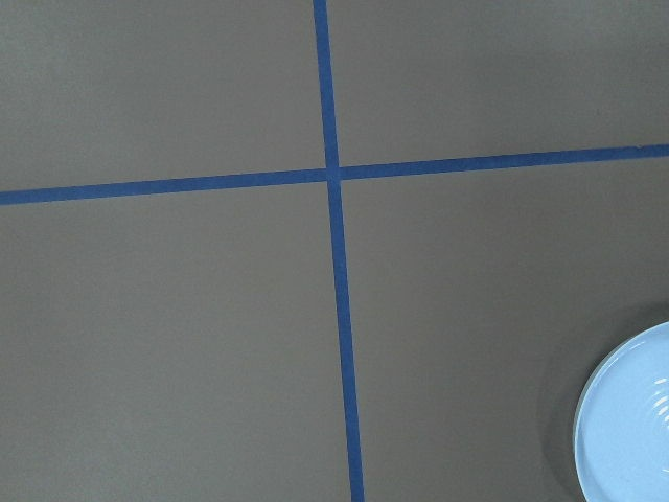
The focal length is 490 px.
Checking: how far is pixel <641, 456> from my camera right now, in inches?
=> 14.4 inches
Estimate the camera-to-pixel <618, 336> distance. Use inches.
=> 14.6 inches
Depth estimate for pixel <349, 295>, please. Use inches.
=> 14.4 inches
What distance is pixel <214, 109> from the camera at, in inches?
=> 14.2 inches
